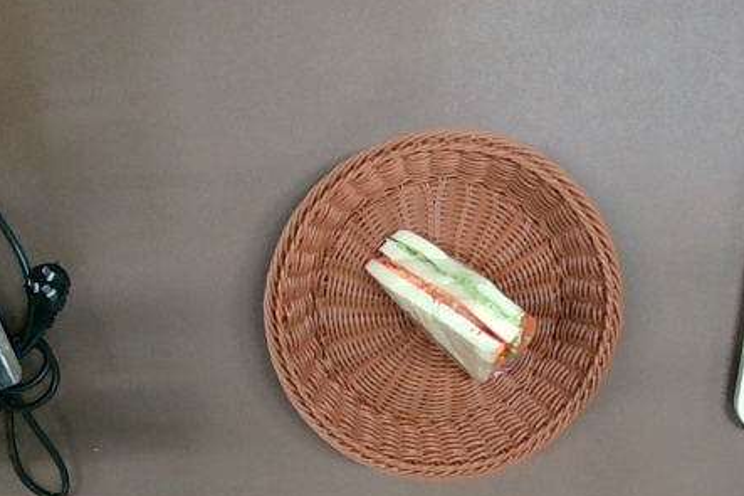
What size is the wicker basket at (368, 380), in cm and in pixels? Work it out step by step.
Real size ≈ 29.2 cm
Opposite edges: (264, 305), (620, 305)
Apparent size = 620 - 264 = 356 px
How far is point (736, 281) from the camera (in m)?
0.585
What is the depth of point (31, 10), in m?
0.523
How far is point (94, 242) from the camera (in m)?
0.572
